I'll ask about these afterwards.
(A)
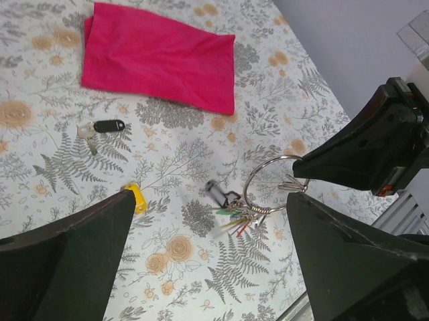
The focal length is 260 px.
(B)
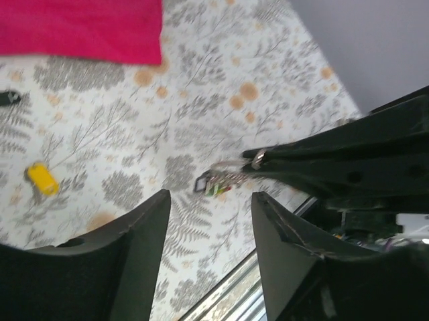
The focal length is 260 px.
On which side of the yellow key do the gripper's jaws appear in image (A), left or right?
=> Right
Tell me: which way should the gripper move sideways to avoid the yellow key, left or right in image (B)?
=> Right
